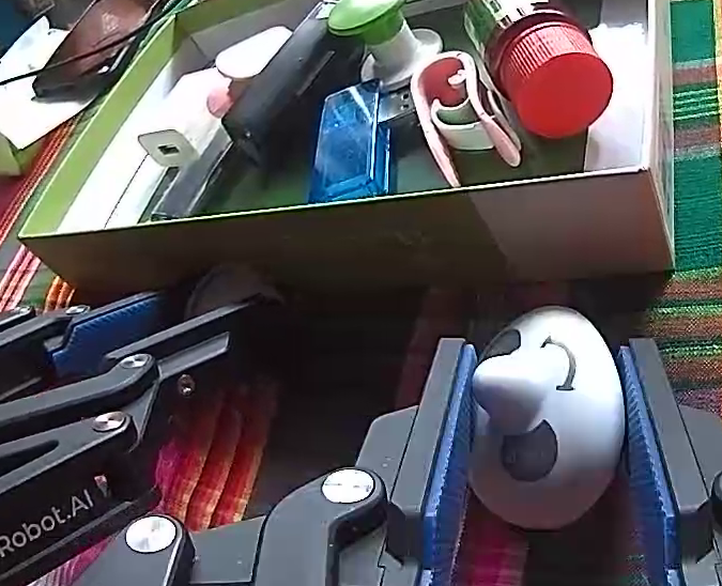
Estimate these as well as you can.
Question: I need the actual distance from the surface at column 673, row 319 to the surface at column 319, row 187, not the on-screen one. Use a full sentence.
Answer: The direct distance between the surface at column 673, row 319 and the surface at column 319, row 187 works out to 109 mm.

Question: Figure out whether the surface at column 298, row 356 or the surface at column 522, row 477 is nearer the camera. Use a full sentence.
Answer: Out of the surface at column 522, row 477 and the surface at column 298, row 356, closest to the camera is the surface at column 522, row 477.

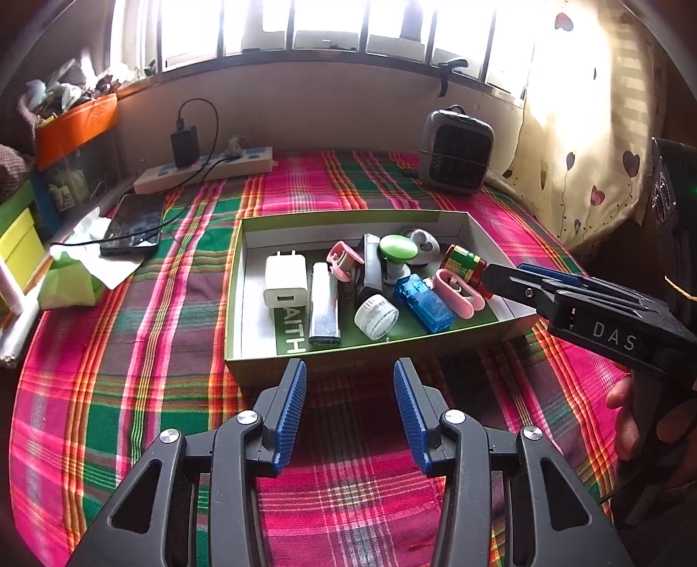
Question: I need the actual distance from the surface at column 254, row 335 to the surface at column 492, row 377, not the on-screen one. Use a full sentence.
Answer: The direct distance between the surface at column 254, row 335 and the surface at column 492, row 377 works out to 180 mm.

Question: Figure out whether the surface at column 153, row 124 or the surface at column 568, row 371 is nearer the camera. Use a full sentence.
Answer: Out of the surface at column 568, row 371 and the surface at column 153, row 124, closest to the camera is the surface at column 568, row 371.

